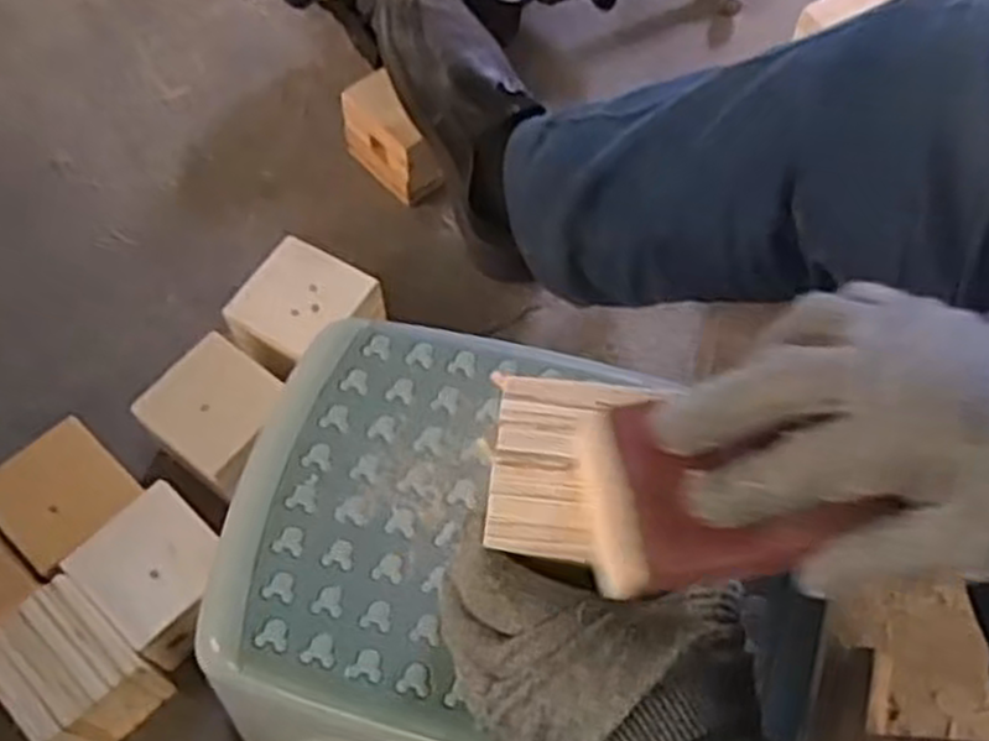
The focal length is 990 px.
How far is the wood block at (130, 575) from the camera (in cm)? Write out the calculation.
Endpoints: (75, 549), (182, 662)
Real size ~ 11.9 cm
Size in pixels = sqrt((182 - 75)**2 + (662 - 549)**2) = 156 px
Distance from the camera = focal length * real size / size in pixels = 990 * 11.9 / 156 = 75.5 cm
